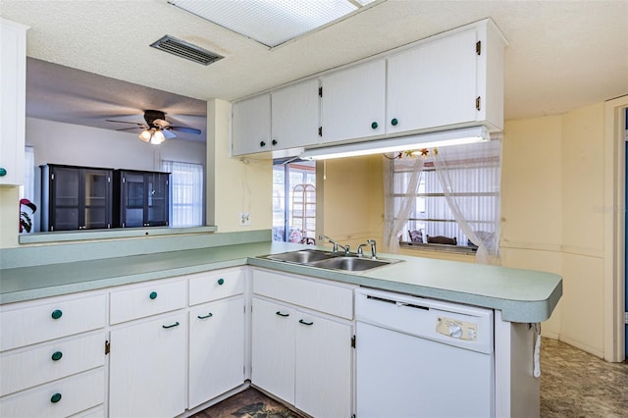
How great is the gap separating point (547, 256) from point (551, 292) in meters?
2.33

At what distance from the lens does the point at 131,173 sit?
17.1 ft

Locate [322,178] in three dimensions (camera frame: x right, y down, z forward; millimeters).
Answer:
(101, -376, 4285)

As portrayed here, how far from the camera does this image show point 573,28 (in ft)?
5.60

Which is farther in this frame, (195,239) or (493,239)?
(493,239)

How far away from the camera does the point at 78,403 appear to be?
1.61 metres

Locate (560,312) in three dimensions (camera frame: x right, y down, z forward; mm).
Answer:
(2347, 984, 3354)

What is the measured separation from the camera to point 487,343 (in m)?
1.39

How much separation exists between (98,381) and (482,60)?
2.36m

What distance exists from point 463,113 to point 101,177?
493cm

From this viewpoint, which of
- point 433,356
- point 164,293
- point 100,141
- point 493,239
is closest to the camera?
point 433,356

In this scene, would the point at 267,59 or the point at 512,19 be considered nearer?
the point at 512,19

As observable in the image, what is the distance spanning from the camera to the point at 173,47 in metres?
1.93

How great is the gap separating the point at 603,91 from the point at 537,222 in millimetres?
1289

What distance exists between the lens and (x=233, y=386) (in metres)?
2.24

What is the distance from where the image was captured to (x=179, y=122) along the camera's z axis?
16.2 ft

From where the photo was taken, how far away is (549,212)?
340 centimetres

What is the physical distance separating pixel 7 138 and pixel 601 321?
4307 mm

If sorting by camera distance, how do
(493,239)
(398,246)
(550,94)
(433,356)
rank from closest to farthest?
1. (433,356)
2. (550,94)
3. (493,239)
4. (398,246)

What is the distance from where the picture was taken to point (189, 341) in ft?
6.61

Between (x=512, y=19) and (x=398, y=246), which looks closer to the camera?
(x=512, y=19)

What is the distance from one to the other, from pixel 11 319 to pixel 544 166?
408cm

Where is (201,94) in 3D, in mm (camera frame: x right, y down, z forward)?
(-893, -909, 2803)
